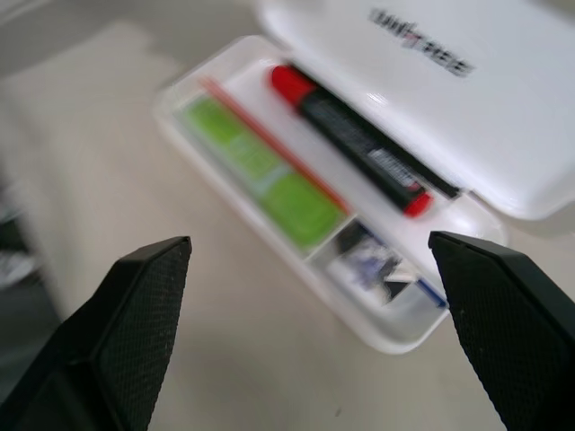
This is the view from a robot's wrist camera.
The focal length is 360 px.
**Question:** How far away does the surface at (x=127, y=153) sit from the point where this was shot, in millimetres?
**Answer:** Its depth is about 218 millimetres.

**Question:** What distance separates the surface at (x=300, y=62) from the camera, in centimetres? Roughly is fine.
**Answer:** The surface at (x=300, y=62) sits about 22 centimetres away.

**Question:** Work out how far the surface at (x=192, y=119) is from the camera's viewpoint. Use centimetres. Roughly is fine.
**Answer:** It's roughly 21 centimetres from the lens.

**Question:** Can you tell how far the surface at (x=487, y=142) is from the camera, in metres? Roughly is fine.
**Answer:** I'd say 0.16 metres.

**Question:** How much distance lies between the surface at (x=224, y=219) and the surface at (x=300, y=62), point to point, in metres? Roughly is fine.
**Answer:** Just about 0.11 metres.

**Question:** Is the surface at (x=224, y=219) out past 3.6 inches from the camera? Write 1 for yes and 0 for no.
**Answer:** 1

